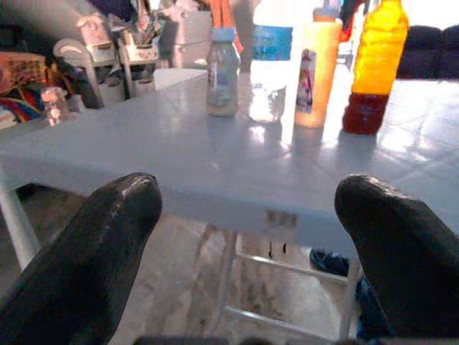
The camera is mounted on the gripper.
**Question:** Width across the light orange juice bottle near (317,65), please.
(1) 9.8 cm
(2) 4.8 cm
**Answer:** (2)

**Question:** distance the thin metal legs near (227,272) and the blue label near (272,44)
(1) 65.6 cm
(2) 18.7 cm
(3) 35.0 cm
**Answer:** (1)

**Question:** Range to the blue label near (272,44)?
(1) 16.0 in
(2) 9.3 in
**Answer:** (1)

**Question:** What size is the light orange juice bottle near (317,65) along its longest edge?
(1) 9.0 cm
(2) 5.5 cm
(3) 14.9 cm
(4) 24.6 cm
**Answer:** (3)

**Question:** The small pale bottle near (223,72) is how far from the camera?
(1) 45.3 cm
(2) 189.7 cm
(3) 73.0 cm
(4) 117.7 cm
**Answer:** (1)

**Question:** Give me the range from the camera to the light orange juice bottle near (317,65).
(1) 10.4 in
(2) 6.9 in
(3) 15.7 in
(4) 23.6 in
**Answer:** (3)

